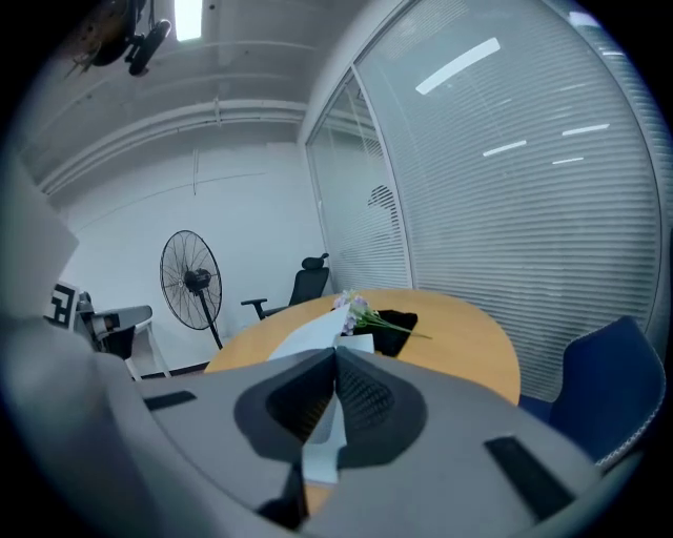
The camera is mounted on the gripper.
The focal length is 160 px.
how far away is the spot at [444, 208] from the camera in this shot Close to 60 centimetres.
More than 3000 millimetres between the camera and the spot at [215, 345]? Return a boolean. False
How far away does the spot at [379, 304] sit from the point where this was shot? 72 centimetres.
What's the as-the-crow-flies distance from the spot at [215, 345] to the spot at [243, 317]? Approximately 50 centimetres.
